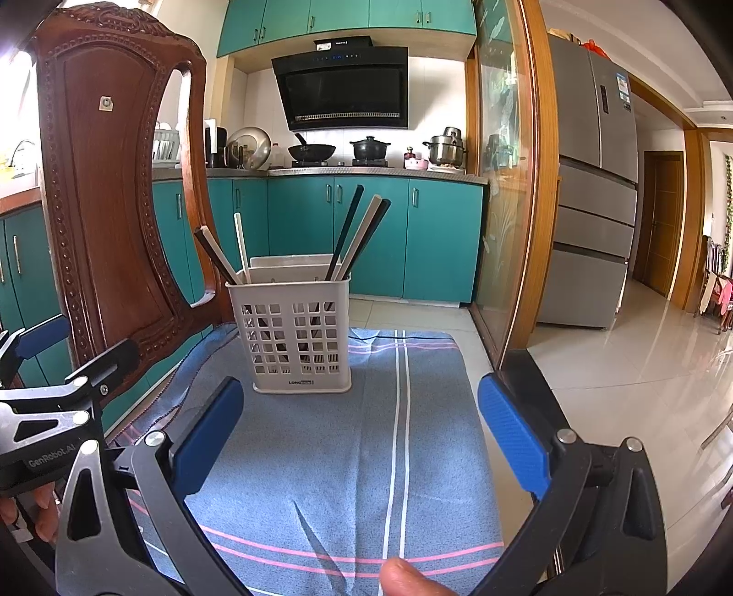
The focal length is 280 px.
> What is the depth value of point [534, 347]?
1) 1.25m
2) 2.41m
1)
> Looking at this photo, what's the depth of the black range hood seen at [344, 87]?
1) 3.07m
2) 1.50m
3) 6.32m
2)
> The steel refrigerator seen at [591, 184] is how far from the camera?
1) 1.62m
2) 1.07m
2)
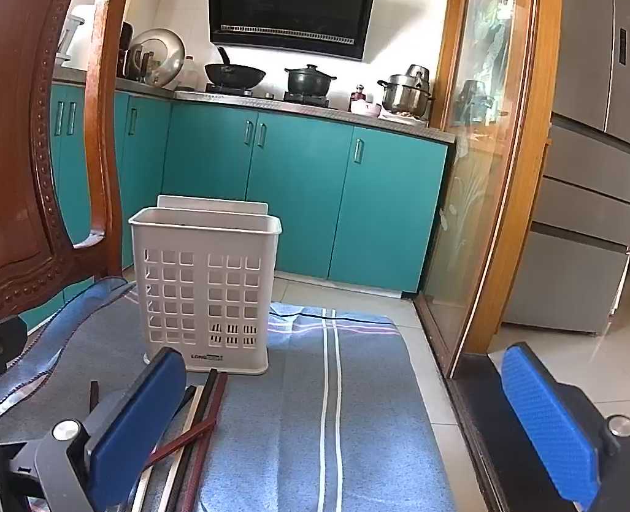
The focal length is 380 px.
> What is the depth value of the chopsticks seen at [181, 463]?
1) 0.25m
2) 0.18m
1)
> Looking at this photo, what's the depth of point [164, 360]?
1) 0.17m
2) 0.10m
2)
> The holder seen at [205, 291] is how far from the camera?
1) 0.55m
2) 0.34m
2)
